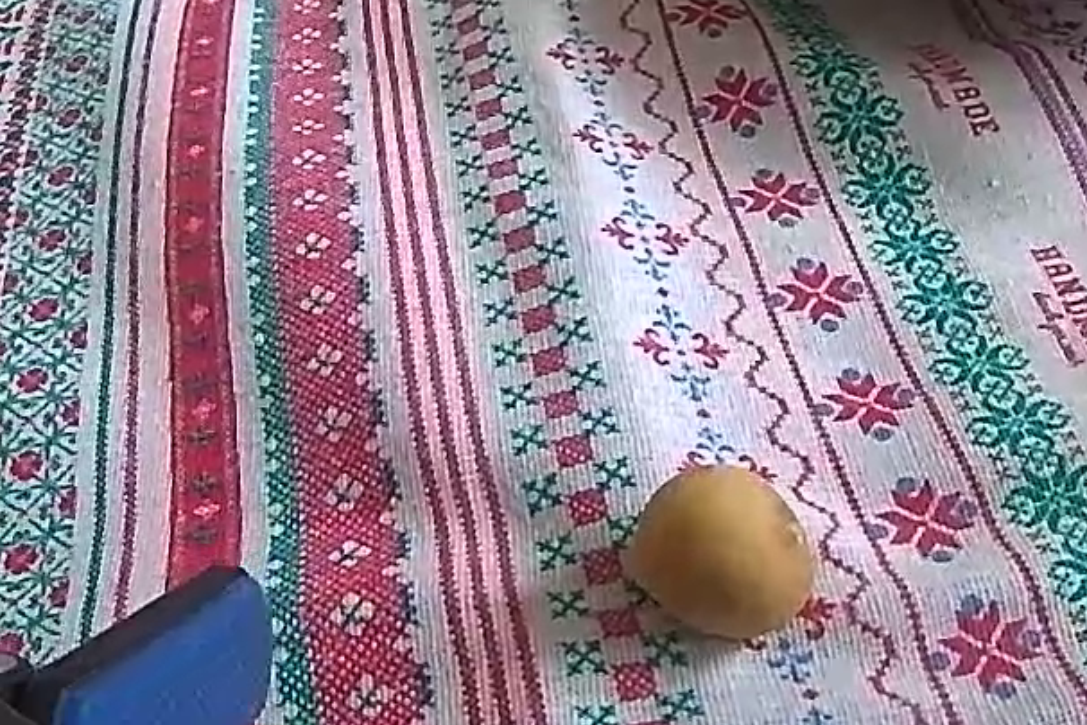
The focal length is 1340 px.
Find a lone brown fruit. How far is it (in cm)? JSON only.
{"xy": [723, 575], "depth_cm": 19.2}
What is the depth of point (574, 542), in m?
0.22
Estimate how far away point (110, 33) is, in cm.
32.4
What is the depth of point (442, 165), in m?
0.28
